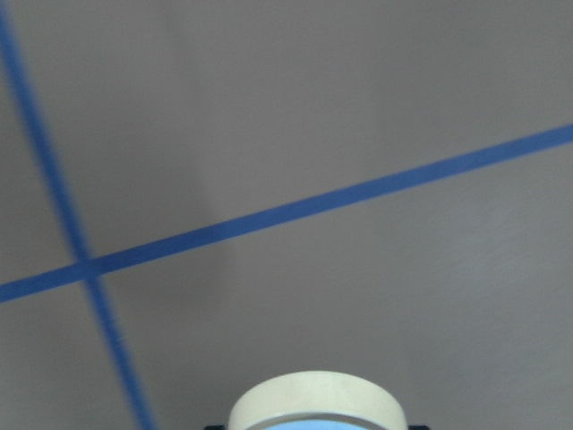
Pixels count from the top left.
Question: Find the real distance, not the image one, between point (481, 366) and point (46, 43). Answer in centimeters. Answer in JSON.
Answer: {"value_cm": 31.5}

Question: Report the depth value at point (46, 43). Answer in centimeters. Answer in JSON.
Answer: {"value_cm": 21.2}

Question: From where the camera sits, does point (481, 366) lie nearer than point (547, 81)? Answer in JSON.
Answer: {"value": false}

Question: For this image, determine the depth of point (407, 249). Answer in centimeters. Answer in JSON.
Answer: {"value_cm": 24.6}

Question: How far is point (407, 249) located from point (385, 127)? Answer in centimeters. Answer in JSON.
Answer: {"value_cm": 7.2}

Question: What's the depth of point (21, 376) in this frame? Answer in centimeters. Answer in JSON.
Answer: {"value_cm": 25.3}

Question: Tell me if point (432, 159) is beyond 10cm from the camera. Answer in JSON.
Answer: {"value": true}

